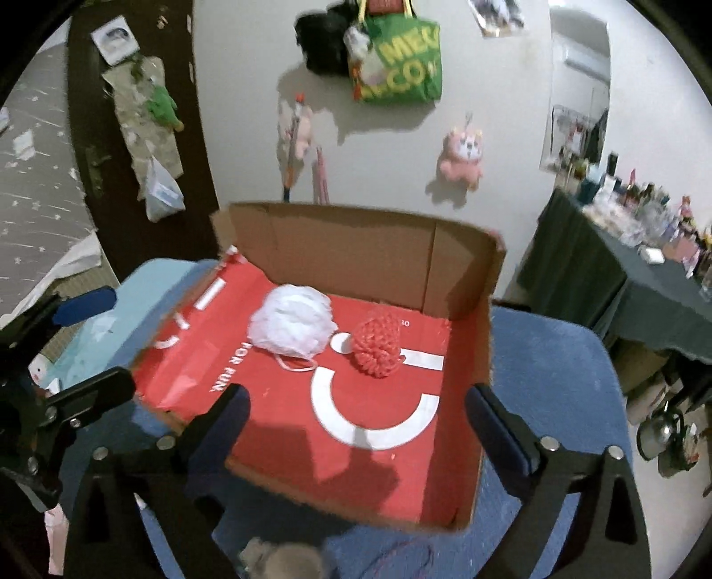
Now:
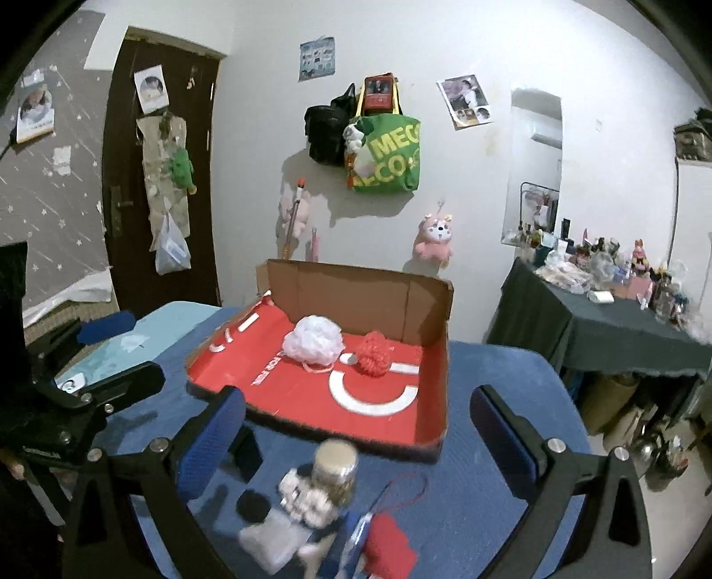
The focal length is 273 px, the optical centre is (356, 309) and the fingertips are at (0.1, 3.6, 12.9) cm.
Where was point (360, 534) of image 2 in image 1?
out of view
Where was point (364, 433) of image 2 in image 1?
[352, 495]
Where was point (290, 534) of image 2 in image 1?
out of view
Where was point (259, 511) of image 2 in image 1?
out of view
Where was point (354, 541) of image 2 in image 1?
out of view
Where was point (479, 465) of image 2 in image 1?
[504, 526]
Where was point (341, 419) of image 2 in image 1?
[324, 455]
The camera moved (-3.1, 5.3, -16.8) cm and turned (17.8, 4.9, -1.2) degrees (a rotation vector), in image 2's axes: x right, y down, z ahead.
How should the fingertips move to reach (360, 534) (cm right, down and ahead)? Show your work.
Match in image 1: out of view, so can't triangulate
Depth by eye ≈ 18.0 cm
Right of the camera ≈ 0.3 cm
Down from the camera ≈ 19.8 cm
From the fingertips = (right, down, depth) - fingertips = (0.3, 19.8, 18.0) - (0.1, 3.6, 12.9) = (0.2, 16.2, 5.1) cm
Between the fingers? no
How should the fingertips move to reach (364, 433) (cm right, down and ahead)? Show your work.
Match in image 1: (352, 495)
Lens distortion: large, but it has little effect on this depth
Without the rotation = (352, 495) rotated by (-17.8, -4.9, 1.2) degrees = (316, 661)
Shift in y = 661 - 433 = 228 px
Pixels from centre = 661 - 309 = 352 px
Depth = (focal length * move down - pixels from centre * move ahead) / shift = (273 * 5.3 - 352 * (-16.8)) / 228 = (1446.9 - (-5913.6)) / 228 = 7360.5 / 228 = 32.3 cm
Right of the camera ≈ 0.9 cm
Down from the camera ≈ 15.8 cm
From the fingertips = (right, down, depth) - fingertips = (0.9, 15.8, 32.3) - (0.1, 3.6, 12.9) = (0.8, 12.2, 19.4) cm
Between the fingers? no
